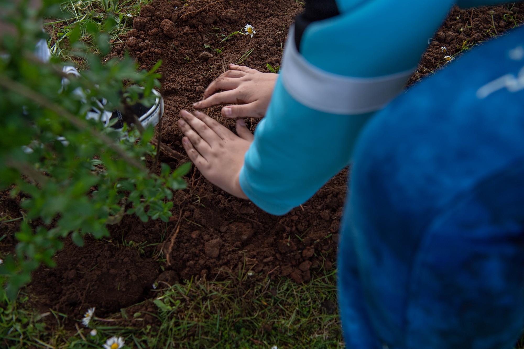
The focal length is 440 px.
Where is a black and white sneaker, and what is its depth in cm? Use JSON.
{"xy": [136, 108], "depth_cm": 73.2}
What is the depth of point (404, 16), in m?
0.40
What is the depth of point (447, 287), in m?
0.37
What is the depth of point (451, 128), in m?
0.35
